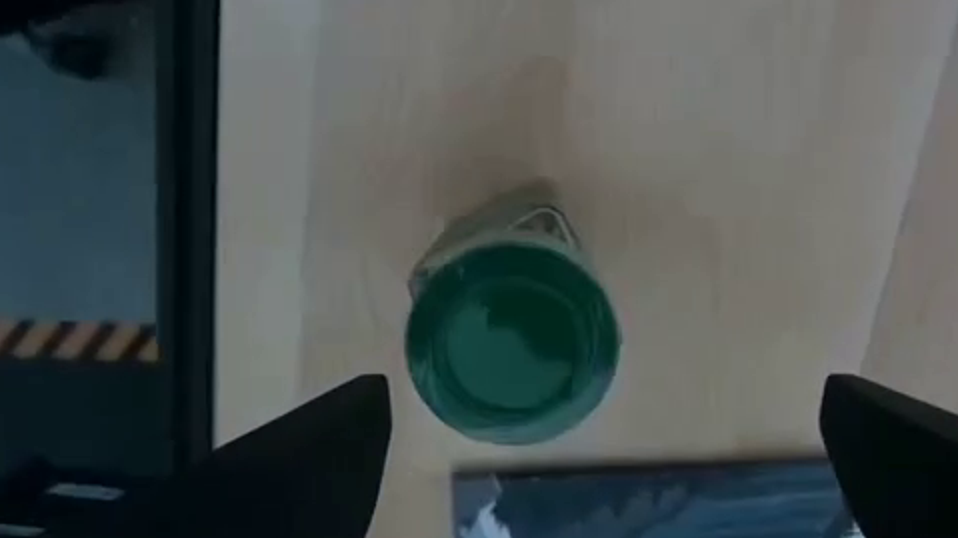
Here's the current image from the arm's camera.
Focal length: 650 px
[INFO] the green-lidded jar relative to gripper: Left by 2 centimeters / up by 0 centimeters / forward by 2 centimeters.
